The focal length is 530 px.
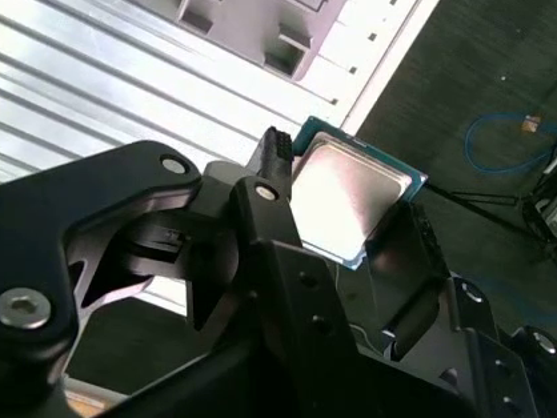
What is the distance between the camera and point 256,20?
21.12 inches

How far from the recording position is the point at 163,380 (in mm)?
71

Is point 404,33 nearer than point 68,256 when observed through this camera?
No

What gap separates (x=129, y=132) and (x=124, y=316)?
137.7 cm

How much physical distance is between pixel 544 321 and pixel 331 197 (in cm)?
203.4

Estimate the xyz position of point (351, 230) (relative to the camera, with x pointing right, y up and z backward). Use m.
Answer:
(0.021, -0.006, -0.150)

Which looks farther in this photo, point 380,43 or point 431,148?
point 431,148

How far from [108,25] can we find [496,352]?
55.0cm

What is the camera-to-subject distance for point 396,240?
14.2 centimetres

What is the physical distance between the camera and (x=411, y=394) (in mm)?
84

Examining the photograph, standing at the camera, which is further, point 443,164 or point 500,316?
point 500,316

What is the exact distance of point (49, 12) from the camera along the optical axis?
0.55 metres

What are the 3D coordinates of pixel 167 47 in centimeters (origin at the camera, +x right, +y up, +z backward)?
(-11.6, 16.9, -56.2)

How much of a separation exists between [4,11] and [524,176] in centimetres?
144.9

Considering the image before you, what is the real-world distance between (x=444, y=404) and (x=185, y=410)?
0.04 metres

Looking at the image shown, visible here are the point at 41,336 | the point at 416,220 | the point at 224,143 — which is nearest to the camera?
the point at 41,336

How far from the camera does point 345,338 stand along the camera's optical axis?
0.260 ft

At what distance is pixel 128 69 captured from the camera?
22.70 inches

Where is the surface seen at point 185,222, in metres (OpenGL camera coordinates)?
(-0.018, -0.003, -0.105)

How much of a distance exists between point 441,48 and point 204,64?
994 millimetres

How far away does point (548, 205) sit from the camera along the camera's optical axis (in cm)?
153.3

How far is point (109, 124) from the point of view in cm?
61.0

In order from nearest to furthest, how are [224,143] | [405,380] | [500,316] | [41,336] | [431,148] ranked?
1. [41,336]
2. [405,380]
3. [224,143]
4. [431,148]
5. [500,316]
